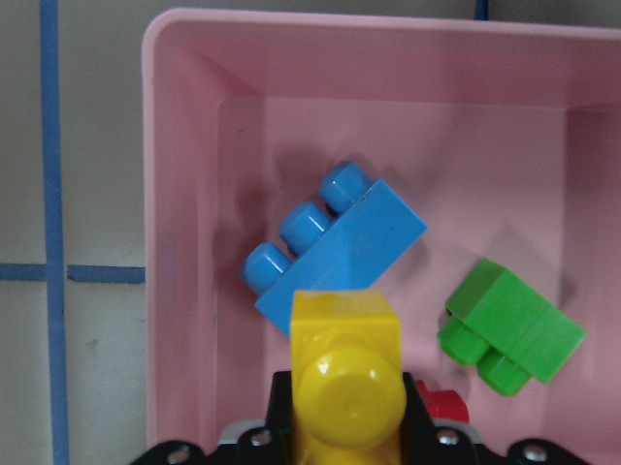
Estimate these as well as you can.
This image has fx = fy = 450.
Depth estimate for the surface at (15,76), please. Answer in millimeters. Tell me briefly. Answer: 257 mm or so.
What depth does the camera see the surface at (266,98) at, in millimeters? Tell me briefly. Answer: Roughly 261 mm from the viewpoint.
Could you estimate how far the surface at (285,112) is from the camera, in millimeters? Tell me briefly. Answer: Roughly 263 mm from the viewpoint.
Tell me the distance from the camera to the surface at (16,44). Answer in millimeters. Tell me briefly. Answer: About 255 mm.
